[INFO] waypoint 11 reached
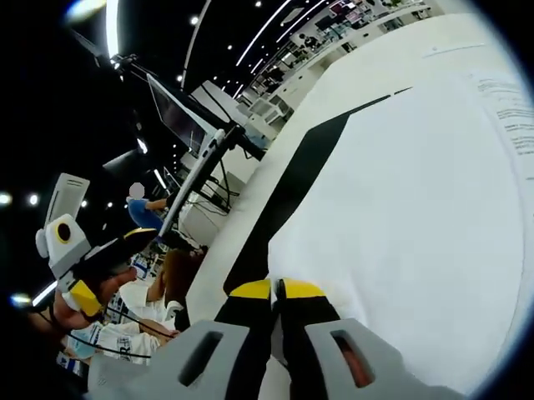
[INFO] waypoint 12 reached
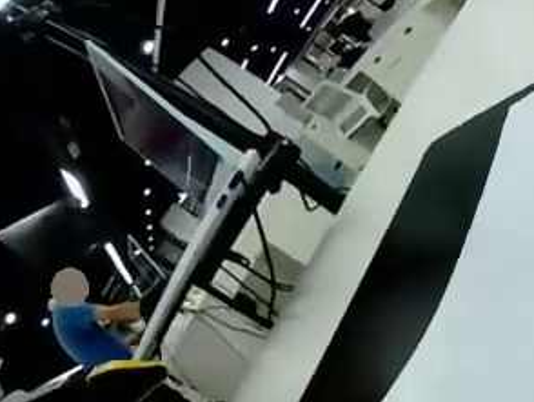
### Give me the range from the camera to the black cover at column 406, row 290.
8.5 in

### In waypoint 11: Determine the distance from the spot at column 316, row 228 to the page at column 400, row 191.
3.2 in

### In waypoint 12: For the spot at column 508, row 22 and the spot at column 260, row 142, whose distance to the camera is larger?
The spot at column 260, row 142

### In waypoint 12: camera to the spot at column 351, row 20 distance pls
177.6 in

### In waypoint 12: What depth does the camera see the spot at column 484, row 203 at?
7.8 in

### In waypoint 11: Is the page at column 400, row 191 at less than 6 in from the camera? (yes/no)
Yes

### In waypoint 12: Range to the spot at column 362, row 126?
124.5 in

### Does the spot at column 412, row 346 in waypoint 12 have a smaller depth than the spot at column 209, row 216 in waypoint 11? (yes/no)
Yes

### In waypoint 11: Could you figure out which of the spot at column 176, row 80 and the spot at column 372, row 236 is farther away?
The spot at column 176, row 80

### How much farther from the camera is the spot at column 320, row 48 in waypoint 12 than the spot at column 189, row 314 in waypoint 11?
196.5 in

